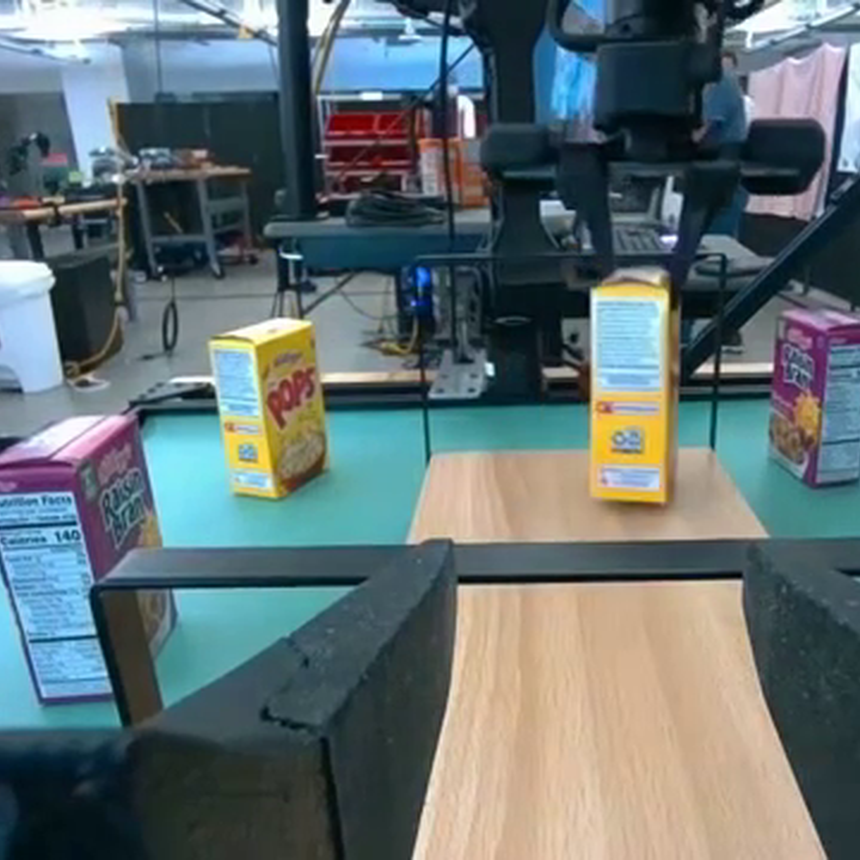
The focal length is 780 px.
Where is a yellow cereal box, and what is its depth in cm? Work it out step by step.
Pixel: (263, 354)
Endpoints: (259, 324), (283, 494)
Size in pixels = √((283 − 259)² + (494 − 324)²) = 172 px
Physical size ≈ 12.9 cm
Distance = focal length × physical size ÷ size in pixels = 780 × 12.9 ÷ 172 = 58.5 cm
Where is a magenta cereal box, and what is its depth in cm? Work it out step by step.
Pixel: (65, 493)
Endpoints: (6, 581), (160, 537)
Size in pixels = √((160 − 6)² + (581 − 537)²) = 160 px
Physical size ≈ 7.2 cm
Distance = focal length × physical size ÷ size in pixels = 780 × 7.2 ÷ 160 = 35.1 cm
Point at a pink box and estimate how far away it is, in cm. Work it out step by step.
Pixel: (825, 342)
Endpoints: (812, 486), (830, 312)
Size in pixels = √((830 − 812)² + (486 − 312)²) = 175 px
Physical size ≈ 12.9 cm
Distance = focal length × physical size ÷ size in pixels = 780 × 12.9 ÷ 175 = 57.5 cm
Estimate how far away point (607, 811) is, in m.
0.254
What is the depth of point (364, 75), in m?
3.922
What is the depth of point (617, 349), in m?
0.420
